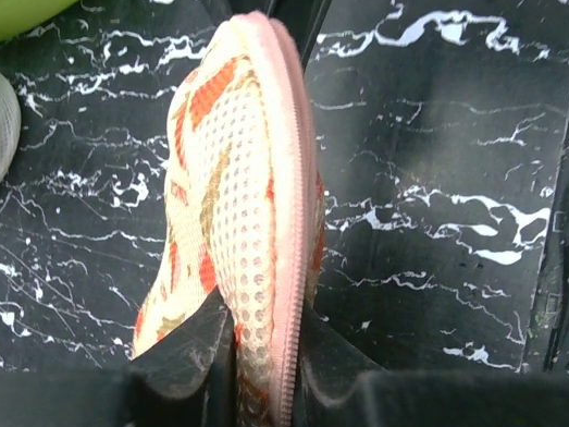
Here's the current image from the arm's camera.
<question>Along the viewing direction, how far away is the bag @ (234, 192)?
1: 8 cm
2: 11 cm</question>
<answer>2: 11 cm</answer>
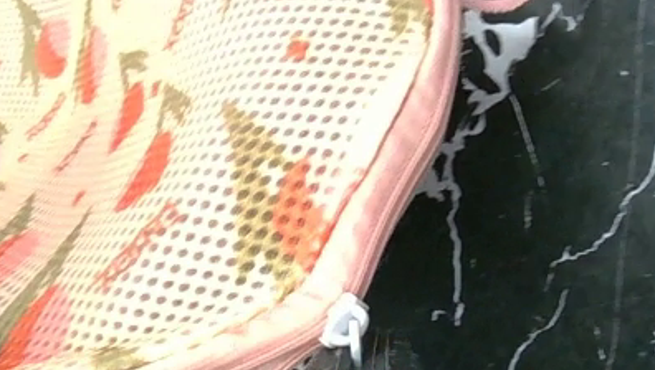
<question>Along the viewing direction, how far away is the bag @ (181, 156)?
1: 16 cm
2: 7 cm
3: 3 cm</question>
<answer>1: 16 cm</answer>
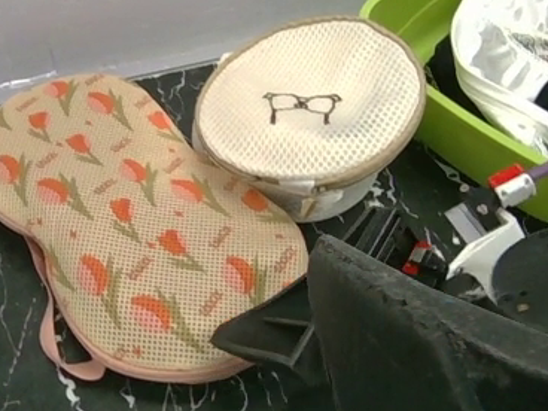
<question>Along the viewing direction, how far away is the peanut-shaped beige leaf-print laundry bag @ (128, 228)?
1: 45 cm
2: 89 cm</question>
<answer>1: 45 cm</answer>
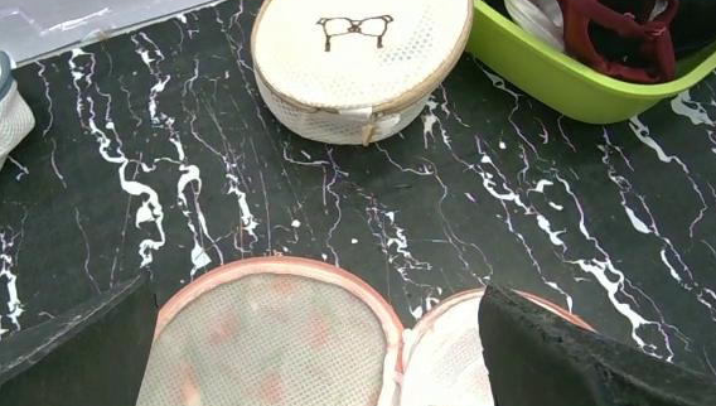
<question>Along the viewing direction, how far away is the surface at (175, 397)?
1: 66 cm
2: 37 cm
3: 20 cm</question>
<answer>2: 37 cm</answer>
